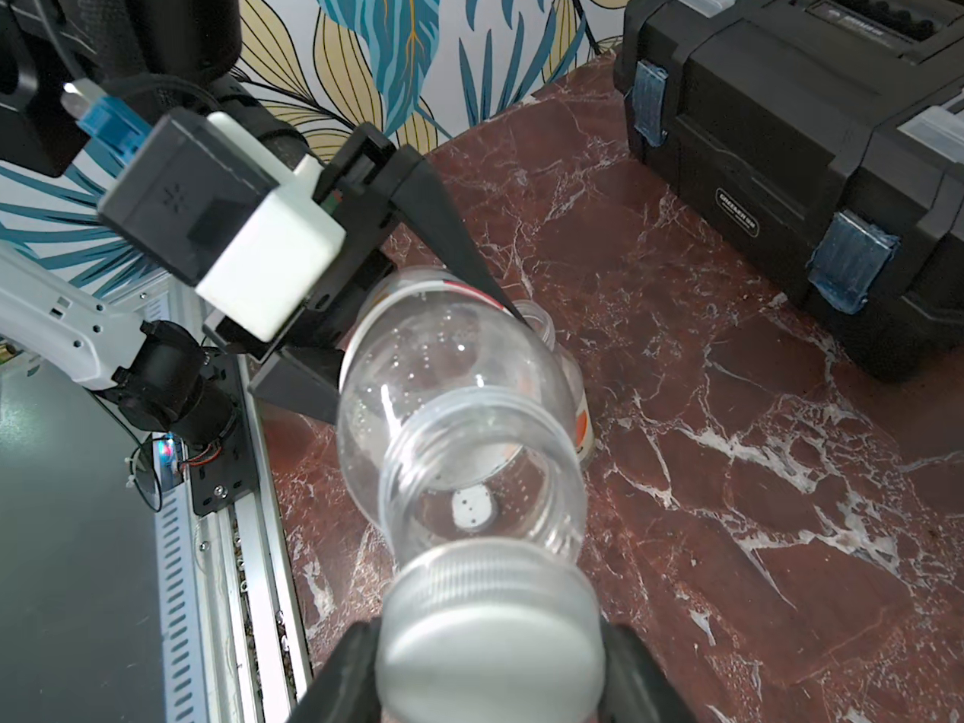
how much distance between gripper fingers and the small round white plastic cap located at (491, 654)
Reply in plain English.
I'd put it at 1.1 cm.
